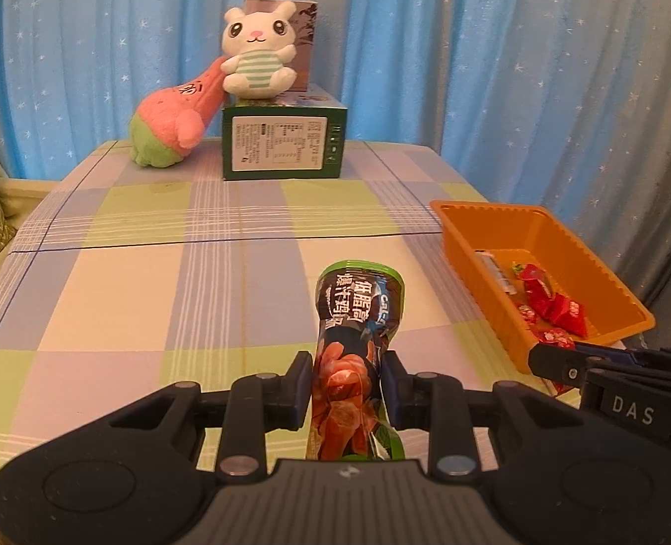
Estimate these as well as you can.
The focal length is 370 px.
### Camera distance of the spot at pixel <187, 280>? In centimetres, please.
38.7 cm.

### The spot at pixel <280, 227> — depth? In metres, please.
0.490 m.

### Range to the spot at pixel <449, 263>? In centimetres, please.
47.1 cm.

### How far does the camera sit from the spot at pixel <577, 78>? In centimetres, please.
73.3 cm.

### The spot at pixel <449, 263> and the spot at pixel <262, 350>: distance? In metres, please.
0.271 m.

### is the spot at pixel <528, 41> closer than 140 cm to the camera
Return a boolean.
True

